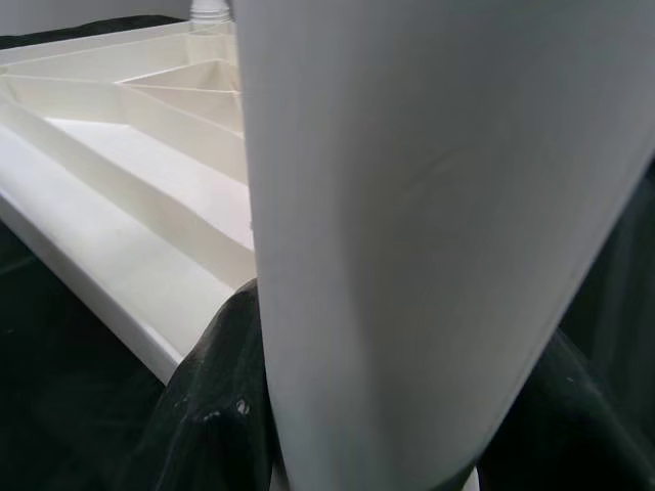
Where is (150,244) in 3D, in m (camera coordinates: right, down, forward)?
(-0.077, 0.003, 0.180)

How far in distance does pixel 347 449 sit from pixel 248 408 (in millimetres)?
15

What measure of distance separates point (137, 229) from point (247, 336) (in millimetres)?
146

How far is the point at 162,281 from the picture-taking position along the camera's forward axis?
0.525 ft

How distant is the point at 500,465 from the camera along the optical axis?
60 millimetres

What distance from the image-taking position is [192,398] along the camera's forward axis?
0.056 meters

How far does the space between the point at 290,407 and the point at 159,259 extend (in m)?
0.130

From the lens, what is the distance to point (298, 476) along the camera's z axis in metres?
0.064

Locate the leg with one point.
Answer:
(430,205)

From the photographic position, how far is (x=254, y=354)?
6.1cm

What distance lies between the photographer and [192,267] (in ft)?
0.561

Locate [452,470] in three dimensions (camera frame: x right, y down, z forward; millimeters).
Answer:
(18, 34, 60)

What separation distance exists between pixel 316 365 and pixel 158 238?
0.149m

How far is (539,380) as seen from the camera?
58 mm

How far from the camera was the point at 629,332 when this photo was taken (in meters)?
0.166
